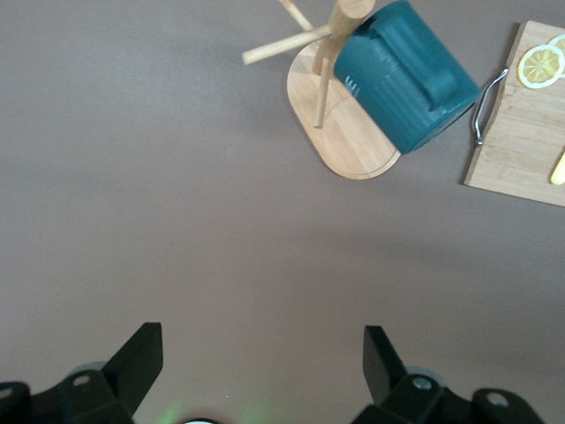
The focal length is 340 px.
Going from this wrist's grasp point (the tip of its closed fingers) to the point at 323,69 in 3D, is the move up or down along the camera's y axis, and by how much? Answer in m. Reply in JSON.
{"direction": "up", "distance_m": 0.224}

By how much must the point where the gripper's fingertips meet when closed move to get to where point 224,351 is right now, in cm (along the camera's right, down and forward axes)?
(-10.1, 18.6, 46.2)

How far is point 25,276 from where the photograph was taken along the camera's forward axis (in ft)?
1.93

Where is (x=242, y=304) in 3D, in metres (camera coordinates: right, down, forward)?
(-0.075, 0.156, 0.602)

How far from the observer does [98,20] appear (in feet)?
1.60

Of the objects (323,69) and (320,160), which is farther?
(320,160)

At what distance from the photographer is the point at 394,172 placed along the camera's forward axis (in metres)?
0.54

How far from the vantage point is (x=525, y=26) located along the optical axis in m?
0.48

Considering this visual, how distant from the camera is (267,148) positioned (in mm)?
533

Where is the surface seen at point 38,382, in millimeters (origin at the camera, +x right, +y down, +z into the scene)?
(-467, 317, 643)

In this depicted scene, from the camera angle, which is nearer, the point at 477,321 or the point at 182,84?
the point at 182,84

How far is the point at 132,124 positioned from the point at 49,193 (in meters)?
0.18

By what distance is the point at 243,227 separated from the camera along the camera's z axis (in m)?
0.57

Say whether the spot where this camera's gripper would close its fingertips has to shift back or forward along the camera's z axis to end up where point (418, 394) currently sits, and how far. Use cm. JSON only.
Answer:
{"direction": "back", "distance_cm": 6.4}

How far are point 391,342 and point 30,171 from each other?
67.7cm

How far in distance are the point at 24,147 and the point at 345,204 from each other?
0.52 meters

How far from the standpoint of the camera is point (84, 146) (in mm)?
531

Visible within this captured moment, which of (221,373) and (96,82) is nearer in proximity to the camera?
(96,82)

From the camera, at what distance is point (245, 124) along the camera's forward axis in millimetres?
524

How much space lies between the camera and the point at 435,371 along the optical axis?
64.0cm

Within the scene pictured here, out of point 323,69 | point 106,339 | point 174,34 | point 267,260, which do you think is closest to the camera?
point 323,69

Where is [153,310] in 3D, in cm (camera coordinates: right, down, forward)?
(-23.4, 16.8, 60.5)

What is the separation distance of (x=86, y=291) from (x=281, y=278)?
13.45 inches

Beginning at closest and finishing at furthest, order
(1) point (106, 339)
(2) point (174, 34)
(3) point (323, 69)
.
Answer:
(3) point (323, 69) → (2) point (174, 34) → (1) point (106, 339)

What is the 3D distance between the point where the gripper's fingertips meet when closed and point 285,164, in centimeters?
40.2

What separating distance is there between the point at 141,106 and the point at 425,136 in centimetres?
42.7

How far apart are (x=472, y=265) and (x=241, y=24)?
53.6cm
